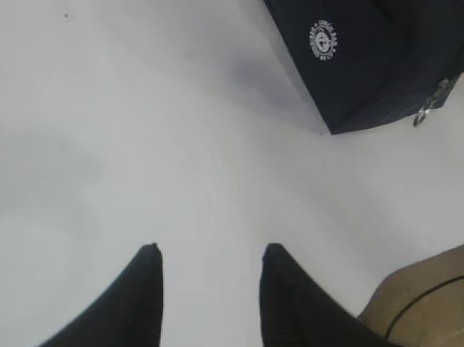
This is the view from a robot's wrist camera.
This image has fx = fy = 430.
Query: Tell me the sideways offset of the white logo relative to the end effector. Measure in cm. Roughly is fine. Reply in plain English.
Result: The left/right gap between the gripper fingers and the white logo measures 10 cm right.
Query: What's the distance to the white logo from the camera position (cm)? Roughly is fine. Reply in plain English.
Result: Measured from the camera, the white logo is 37 cm away.
